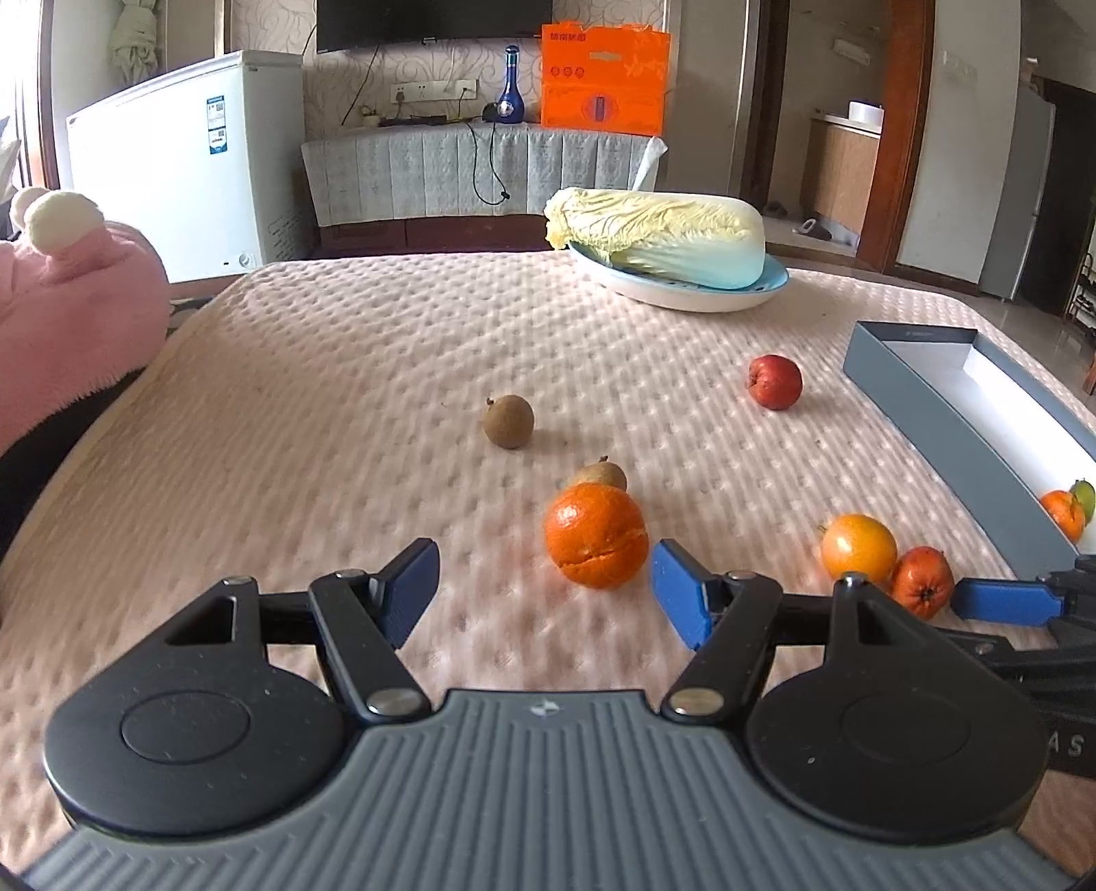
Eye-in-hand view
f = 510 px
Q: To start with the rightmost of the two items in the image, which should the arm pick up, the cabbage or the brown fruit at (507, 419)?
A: the cabbage
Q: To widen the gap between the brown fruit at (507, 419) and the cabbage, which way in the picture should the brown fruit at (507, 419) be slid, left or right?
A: left
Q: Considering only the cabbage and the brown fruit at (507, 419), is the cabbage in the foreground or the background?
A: the background
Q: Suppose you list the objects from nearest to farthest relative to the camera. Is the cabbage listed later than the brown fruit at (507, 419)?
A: yes
